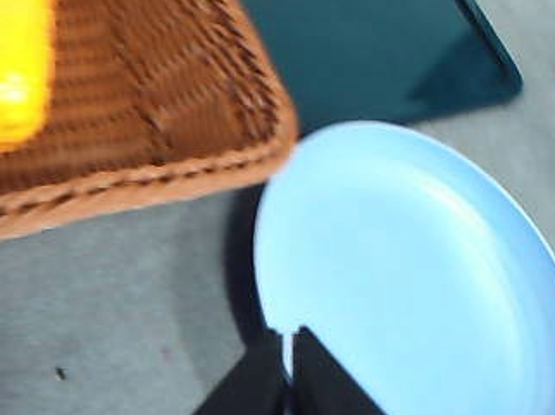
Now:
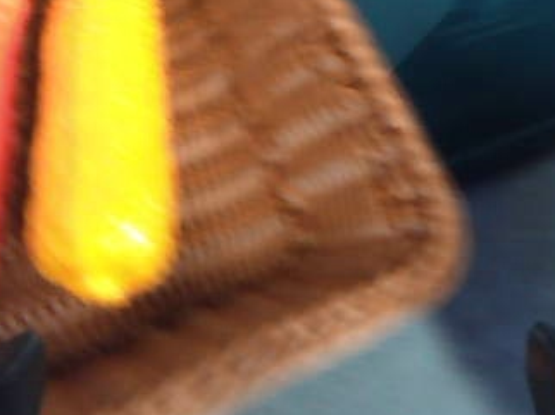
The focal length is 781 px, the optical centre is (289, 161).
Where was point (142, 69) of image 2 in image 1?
out of view
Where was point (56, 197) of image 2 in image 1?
out of view
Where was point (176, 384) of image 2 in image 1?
[40, 194]
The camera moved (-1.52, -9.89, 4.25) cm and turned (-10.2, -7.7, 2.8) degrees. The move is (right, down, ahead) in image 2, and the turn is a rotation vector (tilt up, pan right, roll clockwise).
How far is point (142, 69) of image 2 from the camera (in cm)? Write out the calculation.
In image 1: out of view, so can't triangulate
Depth ~ 28.0 cm
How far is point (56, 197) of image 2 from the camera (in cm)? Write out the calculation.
In image 1: out of view, so can't triangulate
Depth ~ 25.2 cm
